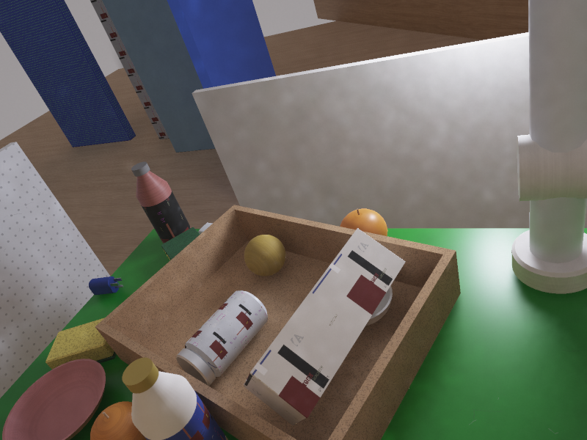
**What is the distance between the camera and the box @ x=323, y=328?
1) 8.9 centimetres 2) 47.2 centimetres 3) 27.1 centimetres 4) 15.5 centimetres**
2

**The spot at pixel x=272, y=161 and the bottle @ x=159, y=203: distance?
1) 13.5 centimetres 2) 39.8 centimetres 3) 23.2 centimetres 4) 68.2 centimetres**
2

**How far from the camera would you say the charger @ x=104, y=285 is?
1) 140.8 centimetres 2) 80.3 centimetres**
2

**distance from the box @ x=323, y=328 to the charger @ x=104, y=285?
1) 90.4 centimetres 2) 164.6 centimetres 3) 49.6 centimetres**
3

